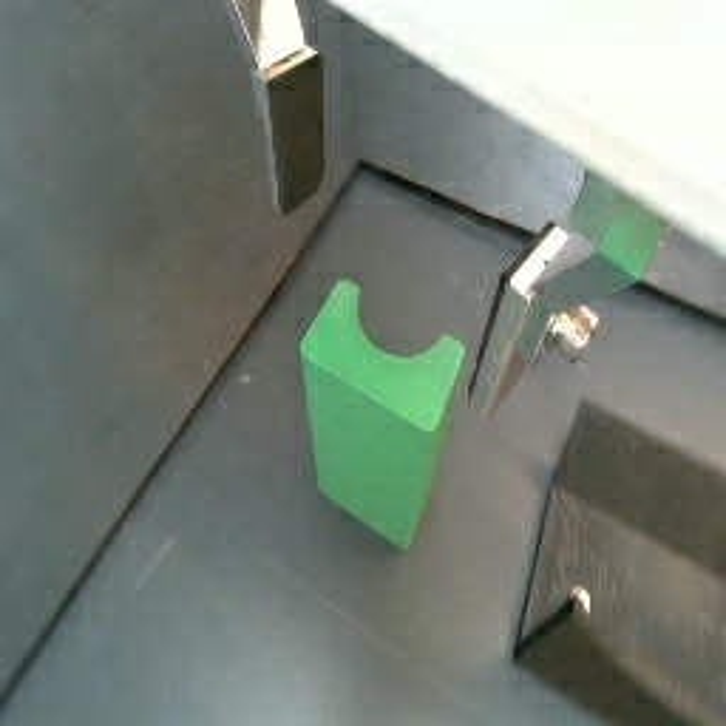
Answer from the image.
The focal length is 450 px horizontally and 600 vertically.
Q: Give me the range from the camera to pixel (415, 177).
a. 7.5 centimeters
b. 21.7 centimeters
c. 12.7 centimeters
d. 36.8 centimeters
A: d
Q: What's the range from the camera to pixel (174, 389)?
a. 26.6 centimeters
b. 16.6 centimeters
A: a
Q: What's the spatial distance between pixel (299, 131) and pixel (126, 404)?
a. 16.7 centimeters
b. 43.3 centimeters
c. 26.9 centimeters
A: a
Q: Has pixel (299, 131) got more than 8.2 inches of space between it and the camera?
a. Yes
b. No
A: b
